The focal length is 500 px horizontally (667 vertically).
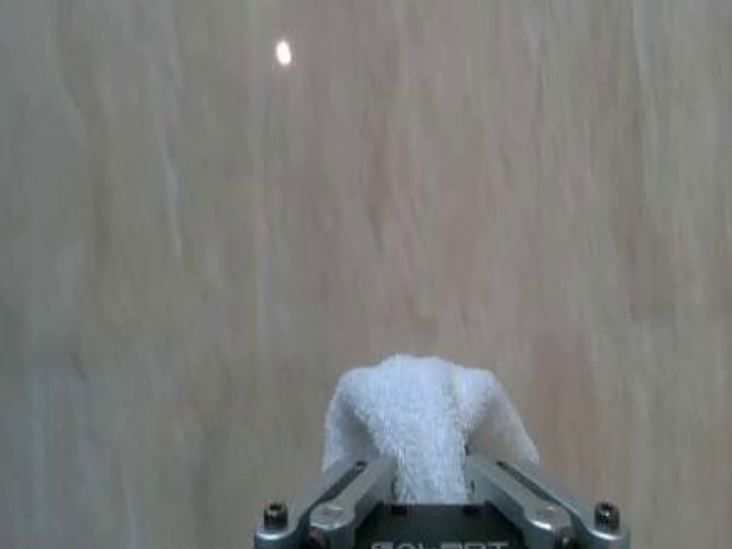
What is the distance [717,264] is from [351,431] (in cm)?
26.4

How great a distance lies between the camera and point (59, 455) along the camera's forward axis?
0.881 ft

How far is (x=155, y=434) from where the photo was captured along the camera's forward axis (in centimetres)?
27.2

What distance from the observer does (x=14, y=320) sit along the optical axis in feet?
0.879

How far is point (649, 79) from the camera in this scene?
300 mm

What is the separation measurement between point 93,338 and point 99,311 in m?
0.011

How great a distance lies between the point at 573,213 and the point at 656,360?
0.294 ft

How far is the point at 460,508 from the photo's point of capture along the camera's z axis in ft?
0.488

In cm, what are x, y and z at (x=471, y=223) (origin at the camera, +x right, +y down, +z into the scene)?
(6.3, -2.3, 28.9)

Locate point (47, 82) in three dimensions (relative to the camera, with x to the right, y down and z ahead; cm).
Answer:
(-16.6, -7.5, 27.1)

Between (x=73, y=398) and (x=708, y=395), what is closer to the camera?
(x=73, y=398)

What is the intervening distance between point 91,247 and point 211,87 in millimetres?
90

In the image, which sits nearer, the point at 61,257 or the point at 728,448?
the point at 61,257

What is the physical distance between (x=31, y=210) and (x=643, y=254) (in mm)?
350

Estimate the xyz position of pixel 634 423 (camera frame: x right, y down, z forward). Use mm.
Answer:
(169, 70, 297)

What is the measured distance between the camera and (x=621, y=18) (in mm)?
299

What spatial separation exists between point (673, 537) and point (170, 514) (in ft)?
0.997

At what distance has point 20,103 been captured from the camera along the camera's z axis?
0.270 meters

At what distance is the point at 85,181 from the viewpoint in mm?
271

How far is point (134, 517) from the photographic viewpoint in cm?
27.1
